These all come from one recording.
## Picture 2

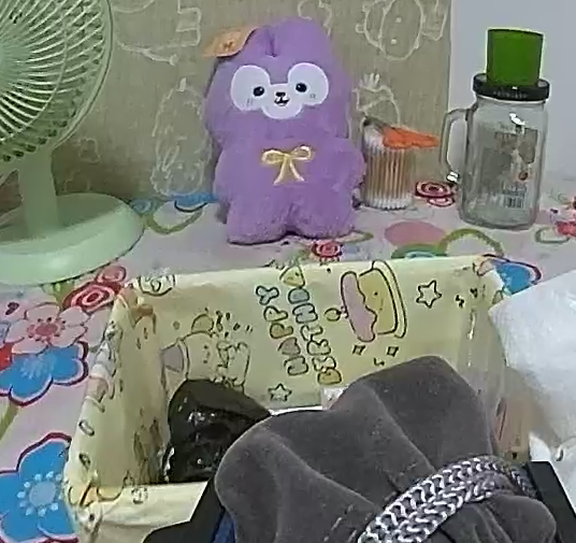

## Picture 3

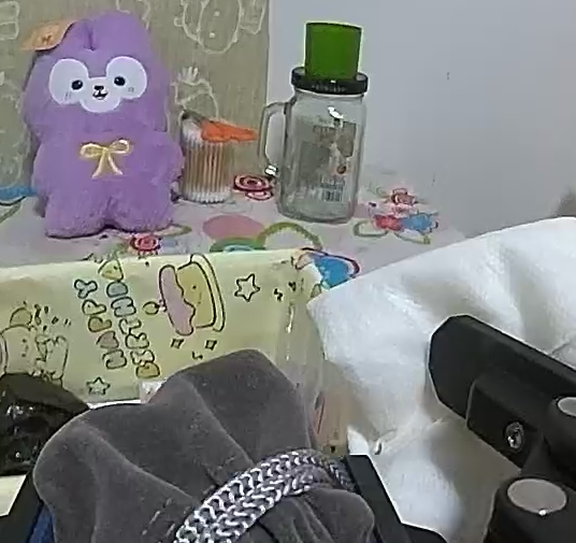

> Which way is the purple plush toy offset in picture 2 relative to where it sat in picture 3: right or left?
right
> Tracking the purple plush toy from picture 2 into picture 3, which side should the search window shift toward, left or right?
left
